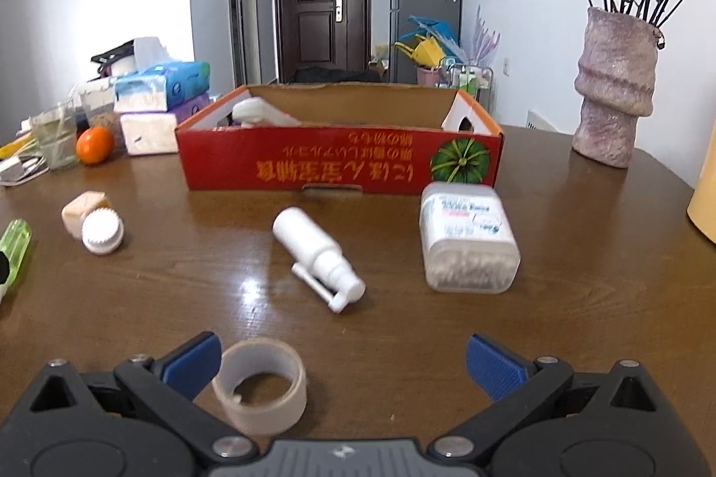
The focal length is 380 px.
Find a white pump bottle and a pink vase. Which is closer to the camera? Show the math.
White pump bottle: pixel (316, 248), depth ≈ 25.4 cm
Pink vase: pixel (615, 88), depth ≈ 40.2 cm
Compare the depths: 25.4 < 40.2
Closer to the camera: white pump bottle
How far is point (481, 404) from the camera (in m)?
0.180
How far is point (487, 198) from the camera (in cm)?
27.4
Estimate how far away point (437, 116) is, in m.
0.531
